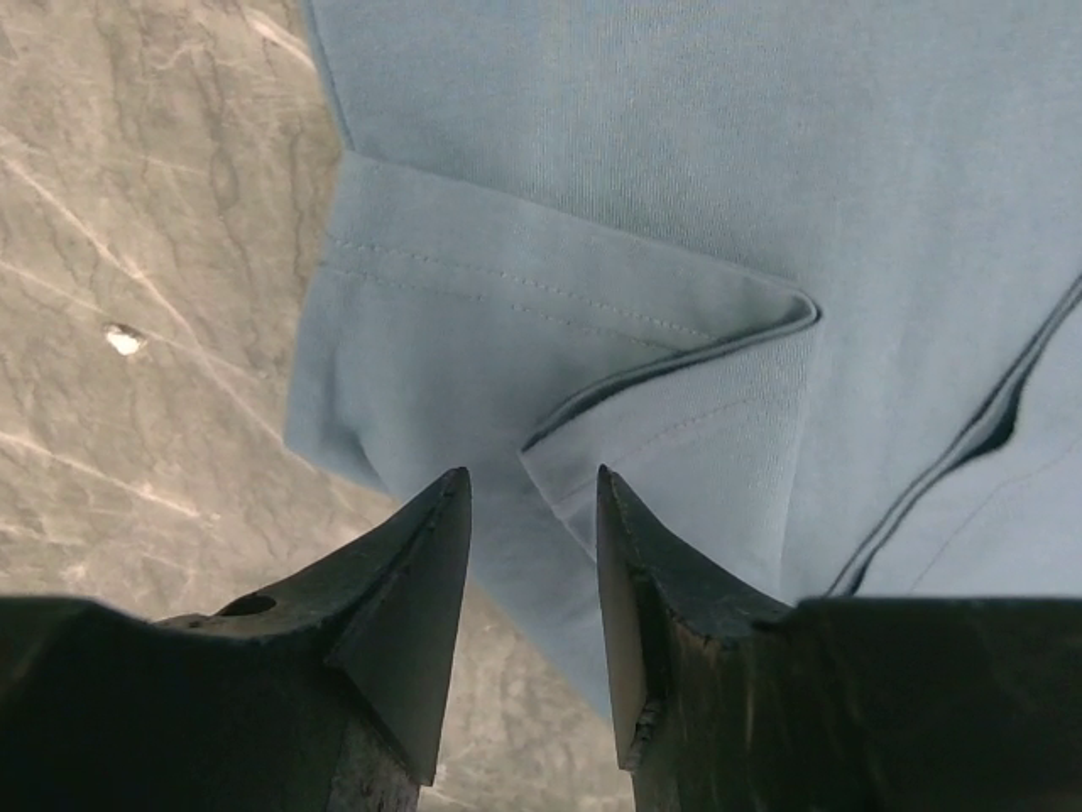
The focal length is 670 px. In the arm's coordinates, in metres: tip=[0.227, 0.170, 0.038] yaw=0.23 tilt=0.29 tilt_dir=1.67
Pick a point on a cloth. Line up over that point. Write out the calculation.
Cloth: pixel (741, 254)
Where the gripper would land: (530, 416)
Gap right in the picture ≈ 0.049 m
Gap up in the picture ≈ 0.043 m
Picture right, in the arm's axes = (cos(yaw), sin(yaw)) = (cos(0.23), sin(0.23)) = (0.974, 0.228)
Picture up, in the arm's axes = (-sin(yaw), cos(yaw)) = (-0.228, 0.974)
Move = gap right * picture right + gap up * picture up = 0.049 * (0.974, 0.228) + 0.043 * (-0.228, 0.974) = (0.038, 0.053) m
New position = tip + move = (0.227, 0.170) + (0.038, 0.053) = (0.265, 0.223) m
Distance to move = sqrt(0.038^2 + 0.053^2) = 0.065 m
Already lined up (within 0.02 m)? 0.065 >= 0.02, so no
